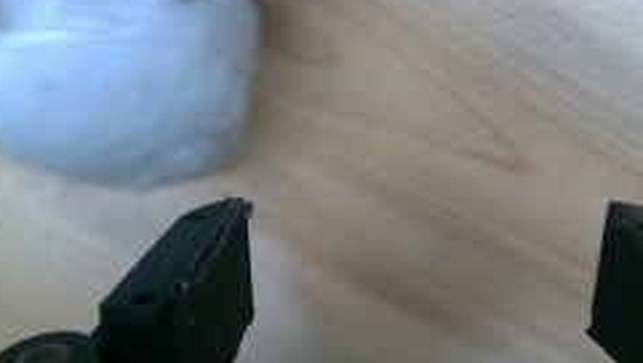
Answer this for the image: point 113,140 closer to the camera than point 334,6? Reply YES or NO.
YES
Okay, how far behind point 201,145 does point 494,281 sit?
1.9 inches
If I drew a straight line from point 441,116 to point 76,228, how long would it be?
3.5 inches
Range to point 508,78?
5.1 inches
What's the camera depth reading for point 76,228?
5.6 inches
